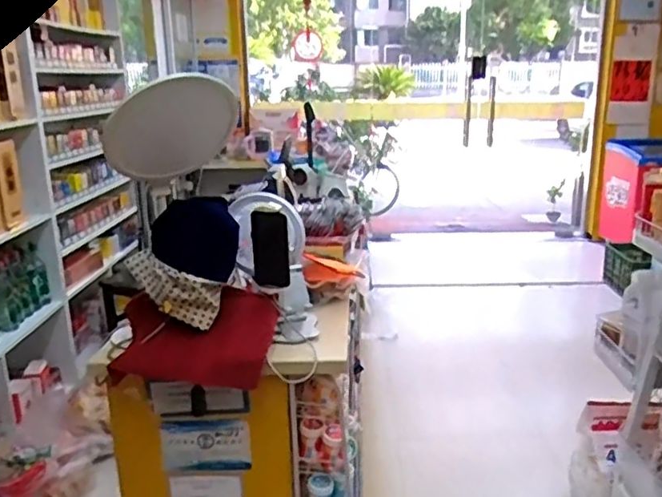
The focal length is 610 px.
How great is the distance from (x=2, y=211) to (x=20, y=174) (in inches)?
6.82

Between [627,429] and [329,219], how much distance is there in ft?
3.428

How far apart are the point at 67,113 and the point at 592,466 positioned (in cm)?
246.0

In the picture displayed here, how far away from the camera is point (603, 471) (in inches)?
70.61

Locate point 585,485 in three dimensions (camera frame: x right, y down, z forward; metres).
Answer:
(0.800, 0.743, 1.875)

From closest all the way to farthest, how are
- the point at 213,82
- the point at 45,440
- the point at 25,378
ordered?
1. the point at 213,82
2. the point at 45,440
3. the point at 25,378

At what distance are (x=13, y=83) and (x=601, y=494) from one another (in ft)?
7.952

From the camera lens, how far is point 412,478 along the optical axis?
2.299 metres

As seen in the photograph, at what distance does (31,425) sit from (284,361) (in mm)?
1310

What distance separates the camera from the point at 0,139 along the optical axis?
219.1 cm

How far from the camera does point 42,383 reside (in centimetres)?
239.5

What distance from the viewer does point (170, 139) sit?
3.714 ft

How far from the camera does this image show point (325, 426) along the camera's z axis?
50.07 inches

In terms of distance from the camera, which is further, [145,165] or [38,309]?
[38,309]

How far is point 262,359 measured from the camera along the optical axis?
3.778 feet

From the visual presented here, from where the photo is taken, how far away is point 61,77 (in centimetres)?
266.1

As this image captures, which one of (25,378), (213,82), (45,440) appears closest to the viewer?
(213,82)

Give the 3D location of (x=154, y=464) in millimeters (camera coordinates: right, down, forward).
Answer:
(-365, 447, 1290)

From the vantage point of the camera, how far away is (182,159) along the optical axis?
3.761 feet

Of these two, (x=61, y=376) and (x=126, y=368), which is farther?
(x=61, y=376)

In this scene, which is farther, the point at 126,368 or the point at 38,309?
the point at 38,309

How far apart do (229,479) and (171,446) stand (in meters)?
0.135

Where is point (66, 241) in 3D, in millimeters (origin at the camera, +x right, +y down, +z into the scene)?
(-1123, -29, 2681)
